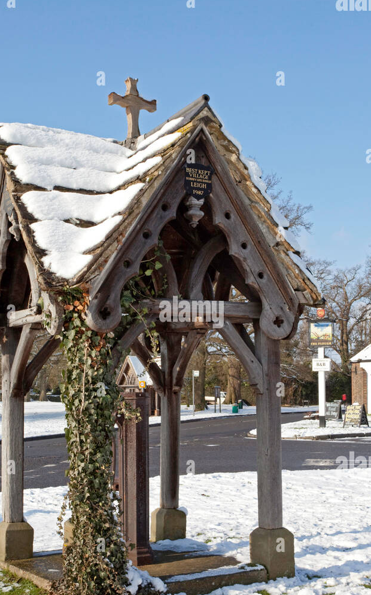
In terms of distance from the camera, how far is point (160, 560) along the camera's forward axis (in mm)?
6529

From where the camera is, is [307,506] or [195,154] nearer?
[195,154]

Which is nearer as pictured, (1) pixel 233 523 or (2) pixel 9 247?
(2) pixel 9 247

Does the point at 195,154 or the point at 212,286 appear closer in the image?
the point at 195,154

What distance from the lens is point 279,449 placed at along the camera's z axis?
648 centimetres

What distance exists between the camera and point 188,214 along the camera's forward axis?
20.2 ft

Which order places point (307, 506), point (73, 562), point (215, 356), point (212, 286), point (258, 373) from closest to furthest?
point (73, 562), point (258, 373), point (212, 286), point (307, 506), point (215, 356)

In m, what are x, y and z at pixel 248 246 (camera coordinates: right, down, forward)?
(0.56, -0.45, 6.34)

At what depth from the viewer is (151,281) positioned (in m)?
7.76

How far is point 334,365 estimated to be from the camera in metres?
61.4

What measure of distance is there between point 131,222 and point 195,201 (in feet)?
2.24

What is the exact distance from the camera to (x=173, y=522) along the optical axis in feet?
25.8

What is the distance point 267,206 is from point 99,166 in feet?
5.72

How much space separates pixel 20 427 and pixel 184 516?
2.11 m

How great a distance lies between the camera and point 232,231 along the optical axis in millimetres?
6246

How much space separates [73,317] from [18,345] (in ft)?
5.50

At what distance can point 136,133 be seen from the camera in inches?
313

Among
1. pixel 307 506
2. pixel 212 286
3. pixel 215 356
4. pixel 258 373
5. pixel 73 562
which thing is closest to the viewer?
pixel 73 562

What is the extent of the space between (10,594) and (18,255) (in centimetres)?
336

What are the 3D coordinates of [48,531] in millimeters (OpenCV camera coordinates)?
(-1677, 2872, 8544)

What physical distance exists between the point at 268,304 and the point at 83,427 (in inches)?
80.0

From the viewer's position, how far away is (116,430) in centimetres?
589

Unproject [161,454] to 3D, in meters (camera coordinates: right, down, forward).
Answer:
(-0.27, 1.82, 8.10)
